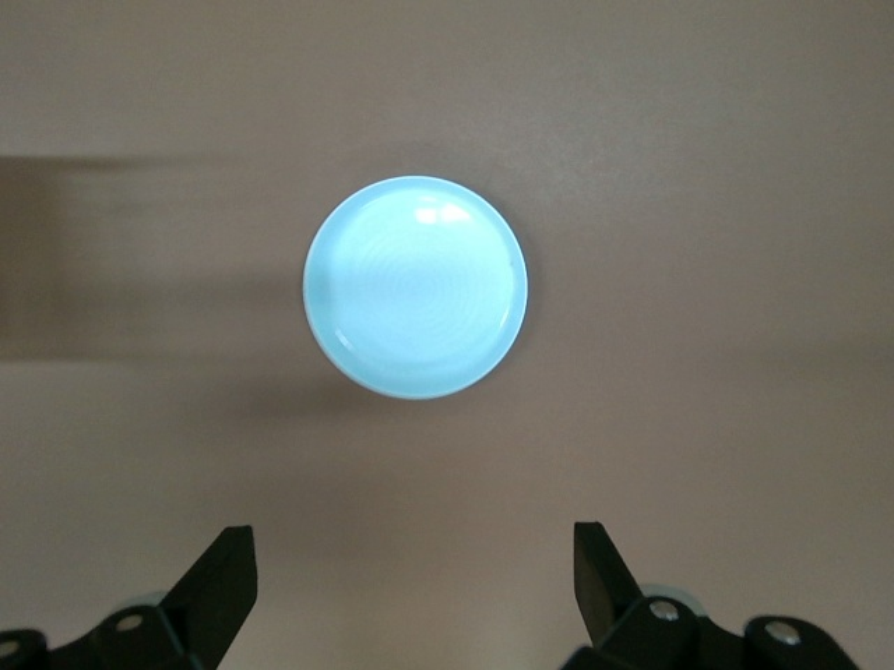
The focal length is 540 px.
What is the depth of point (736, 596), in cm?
52.5
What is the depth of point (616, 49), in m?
0.417
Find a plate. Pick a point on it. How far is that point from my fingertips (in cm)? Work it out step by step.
Where the fingertips would meet: pixel (414, 533), depth ≈ 16.4 cm
Plate: pixel (418, 288), depth ≈ 45.7 cm
Ahead = object depth − fingertip depth = 45.7 − 16.4 = 29.3 cm
Right of the fingertips ≈ -1.6 cm
Down from the fingertips ≈ -10.1 cm
Distance = √(ahead² + right² + down²) = √(29.3² + (-1.6)² + (-10.1)²) = 31.0 cm
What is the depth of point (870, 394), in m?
0.479
